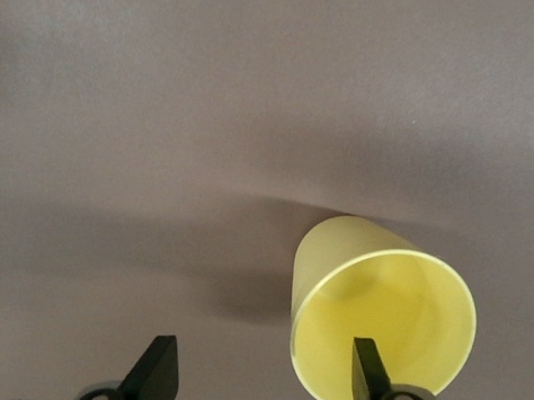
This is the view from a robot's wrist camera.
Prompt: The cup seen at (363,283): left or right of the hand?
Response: right

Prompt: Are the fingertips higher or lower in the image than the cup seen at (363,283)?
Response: lower

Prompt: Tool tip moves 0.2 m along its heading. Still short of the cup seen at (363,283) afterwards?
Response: no

